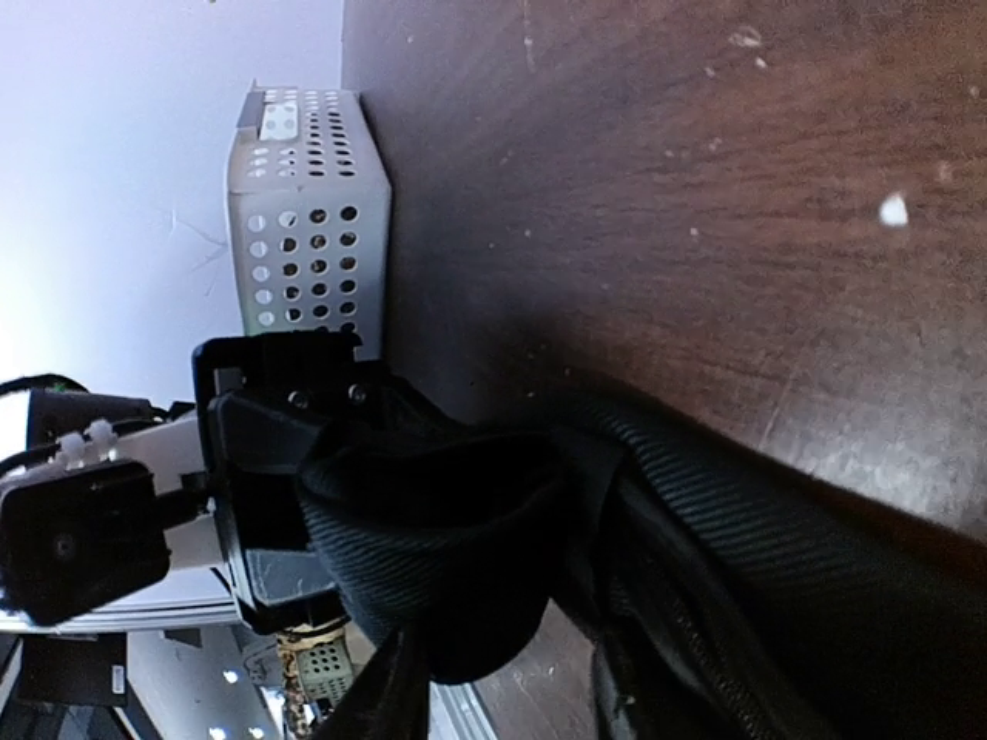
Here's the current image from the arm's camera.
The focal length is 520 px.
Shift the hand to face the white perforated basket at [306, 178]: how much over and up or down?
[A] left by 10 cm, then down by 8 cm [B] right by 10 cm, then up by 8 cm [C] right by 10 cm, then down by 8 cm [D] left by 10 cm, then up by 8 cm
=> D
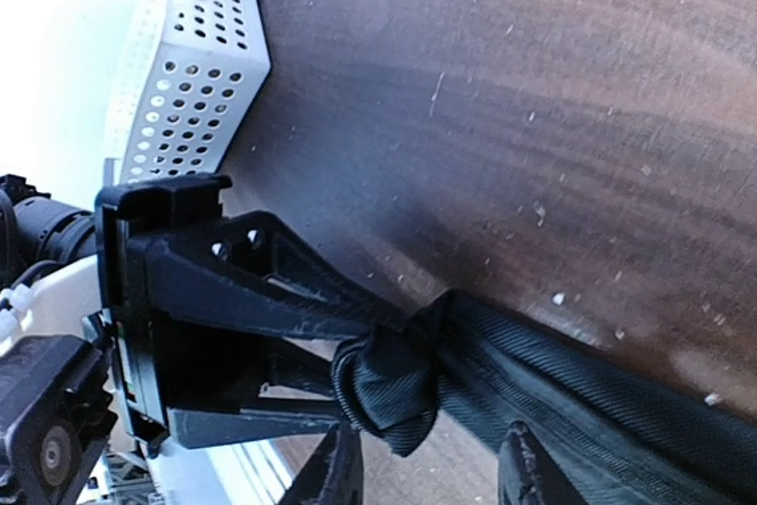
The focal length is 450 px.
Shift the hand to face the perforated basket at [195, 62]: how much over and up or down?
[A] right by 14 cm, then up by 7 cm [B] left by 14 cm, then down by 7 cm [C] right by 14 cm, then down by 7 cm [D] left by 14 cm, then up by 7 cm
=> D
